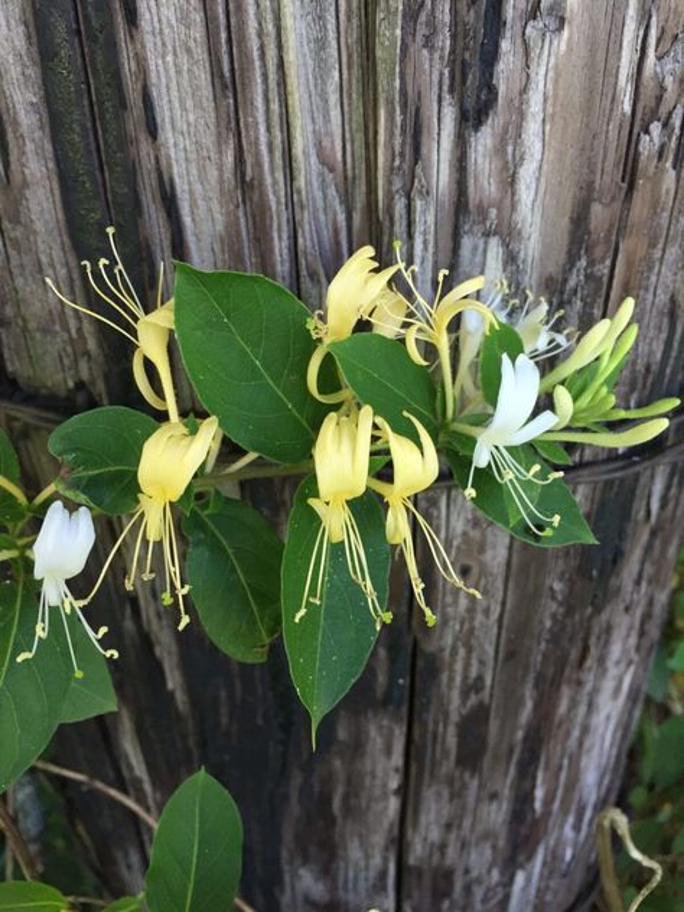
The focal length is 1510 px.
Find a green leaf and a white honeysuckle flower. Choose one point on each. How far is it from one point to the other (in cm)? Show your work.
Green leaf: pixel (338, 611), depth ~ 26.2 cm
White honeysuckle flower: pixel (514, 435), depth ~ 24.9 cm
Difference in the image plane ~ 4.2 cm
Depth difference = 26.2 - 24.9 = 1.3 cm
Total distance = sqrt(difference in the image plane**2 + depth difference**2) = sqrt(4.2**2 + 1.3**2) = 4.4 cm
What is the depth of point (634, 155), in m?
0.275
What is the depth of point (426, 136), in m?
0.265
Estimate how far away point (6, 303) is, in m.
0.287
